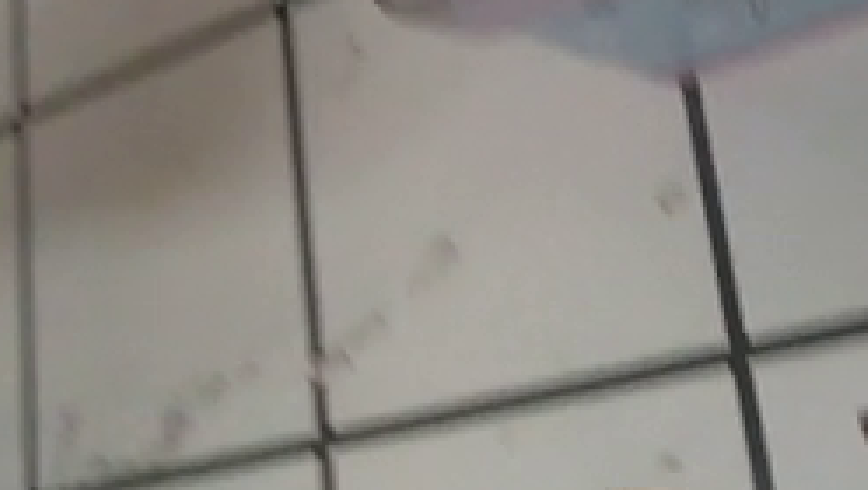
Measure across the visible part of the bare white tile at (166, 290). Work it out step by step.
True size ≈ 9.2 cm
Endpoints: (150, 80), (179, 460)
Size in pixels = √((179 − 150)² + (460 − 80)²) = 381 px
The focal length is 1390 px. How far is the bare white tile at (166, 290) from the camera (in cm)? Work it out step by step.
Depth = focal length × true size / size in pixels = 1390 × 9.2 / 381 = 33.6 cm
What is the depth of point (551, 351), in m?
0.263
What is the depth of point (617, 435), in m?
0.251
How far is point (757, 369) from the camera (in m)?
0.239
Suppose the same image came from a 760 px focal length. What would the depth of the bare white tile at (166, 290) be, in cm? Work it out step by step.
Depth = focal length × true size / size in pixels = 760 × 9.2 / 381 = 18.4 cm
